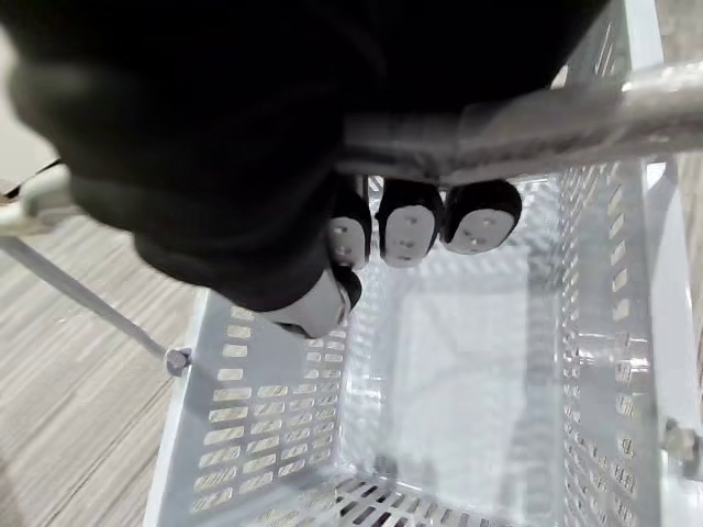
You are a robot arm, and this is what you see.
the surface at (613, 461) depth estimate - 5.6 in.
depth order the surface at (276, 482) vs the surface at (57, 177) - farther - The surface at (276, 482).
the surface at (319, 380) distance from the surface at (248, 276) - 11.4 in.
